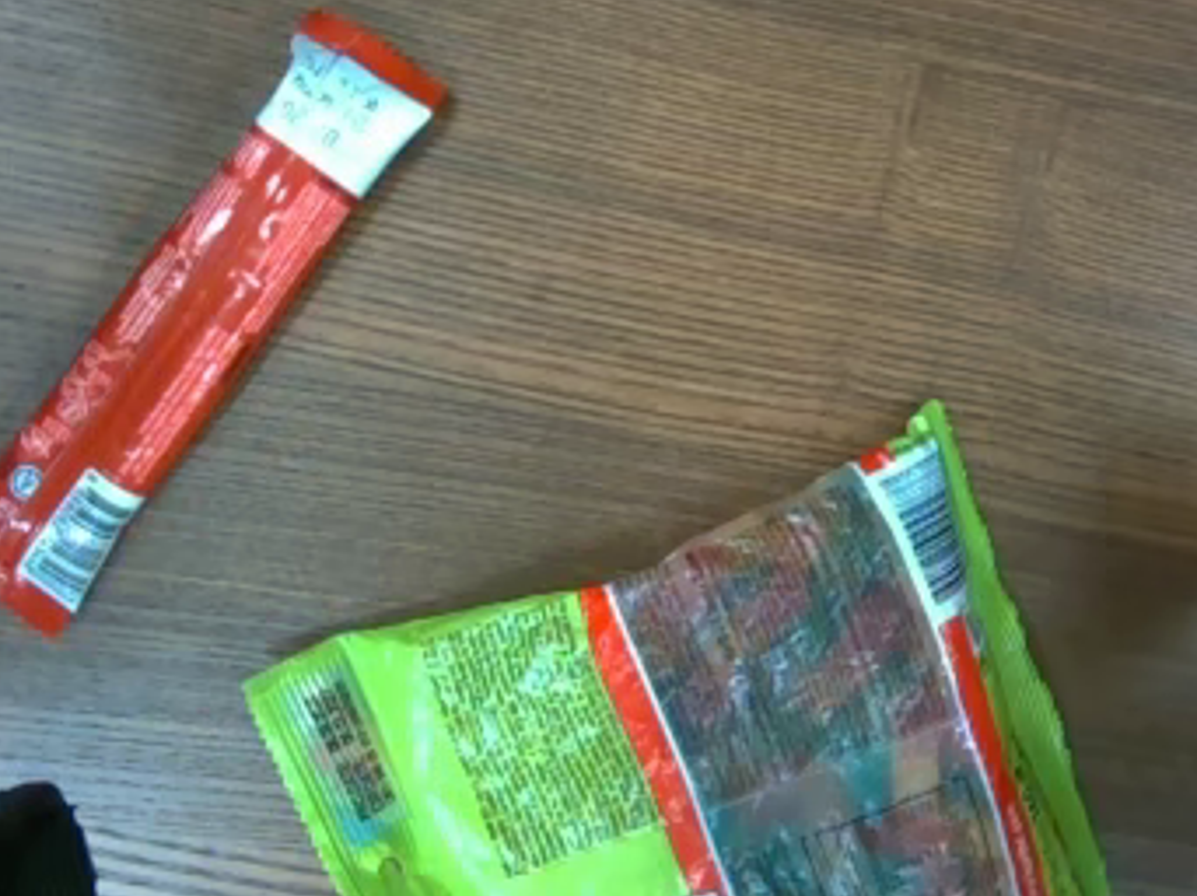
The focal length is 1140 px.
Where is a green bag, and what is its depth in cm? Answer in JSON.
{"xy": [684, 789], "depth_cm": 26.2}
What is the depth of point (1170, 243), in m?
0.283
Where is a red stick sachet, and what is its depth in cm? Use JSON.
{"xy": [33, 530], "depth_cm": 25.1}
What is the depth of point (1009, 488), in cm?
28.5
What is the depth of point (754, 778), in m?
0.262
